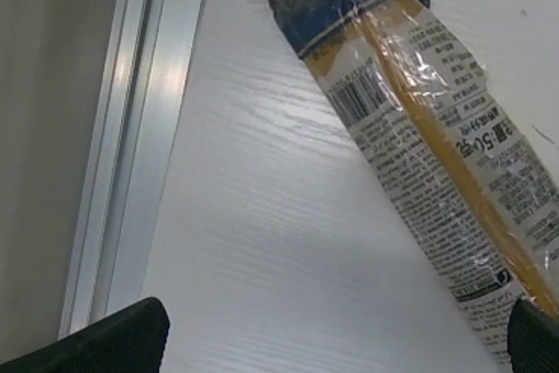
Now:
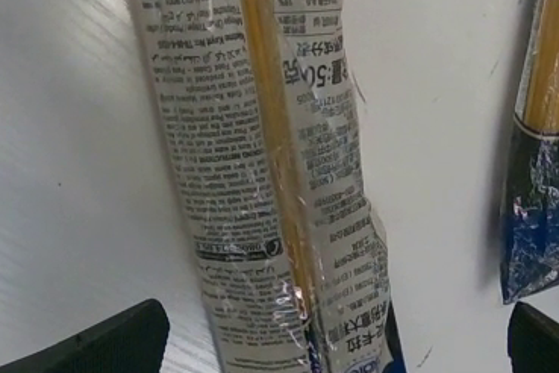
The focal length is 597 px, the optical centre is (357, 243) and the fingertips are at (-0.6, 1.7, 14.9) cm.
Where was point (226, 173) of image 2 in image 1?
[448, 234]
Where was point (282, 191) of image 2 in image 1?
[493, 233]
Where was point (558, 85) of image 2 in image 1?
out of view
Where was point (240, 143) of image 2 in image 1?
[448, 210]
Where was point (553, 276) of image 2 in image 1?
out of view
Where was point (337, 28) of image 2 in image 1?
[486, 103]
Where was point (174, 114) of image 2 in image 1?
[402, 208]
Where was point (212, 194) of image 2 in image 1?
[445, 252]
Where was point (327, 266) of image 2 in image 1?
[558, 280]
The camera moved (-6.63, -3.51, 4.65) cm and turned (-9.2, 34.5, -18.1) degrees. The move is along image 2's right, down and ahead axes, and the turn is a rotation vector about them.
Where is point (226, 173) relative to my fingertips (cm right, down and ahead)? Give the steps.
Match in image 1: (448, 234)
Lens distortion: small
With the camera's turn undone = (448, 234) rotated by (9.2, -34.5, 18.1) degrees = (88, 100)
Disparity in x = 88 − 226 = -138 px
Pixels from centre = 88 − 357 = -269 px
Depth = (focal length × move right − pixels from centre × move ahead) ÷ disparity = (597 × (-6.63) − (-269) × 4.65) ÷ (-138) = (-3958.11 − (-1250.85)) ÷ (-138) = -2707.26 ÷ (-138) = 19.6 cm
Right of the camera = (x − centre x) × depth ÷ focal length = (226 − 357) × 19.6 ÷ 597 = -4.3 cm
Down from the camera = (y − centre y) × depth ÷ focal length = (173 − 243) × 19.6 ÷ 597 = -2.3 cm
Offset = (right, down, depth) − fingertips = (-4.3, -2.3, 19.6) − (-0.6, 1.7, 14.9) = (-3.7, -4.0, 4.7) cm
Between the fingers? no
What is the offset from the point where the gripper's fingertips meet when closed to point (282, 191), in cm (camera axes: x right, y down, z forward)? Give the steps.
Match in image 1: (493, 233)
Lens distortion: small
With the camera's turn undone = (493, 233) rotated by (9.2, -34.5, 18.1) degrees = (138, 117)
Disparity in x = 138 − 282 = -144 px
Pixels from centre = 138 − 357 = -219 px
Depth = (focal length × move right − pixels from centre × move ahead) ÷ disparity = (597 × (-6.63) − (-219) × 4.65) ÷ (-144) = (-3958.11 − (-1018.35)) ÷ (-144) = -2939.76 ÷ (-144) = 20.4 cm
Right of the camera = (x − centre x) × depth ÷ focal length = (282 − 357) × 20.4 ÷ 597 = -2.6 cm
Down from the camera = (y − centre y) × depth ÷ focal length = (191 − 243) × 20.4 ÷ 597 = -1.8 cm
Offset = (right, down, depth) − fingertips = (-2.6, -1.8, 20.4) − (-0.6, 1.7, 14.9) = (-2.0, -3.5, 5.5) cm
Between the fingers? no
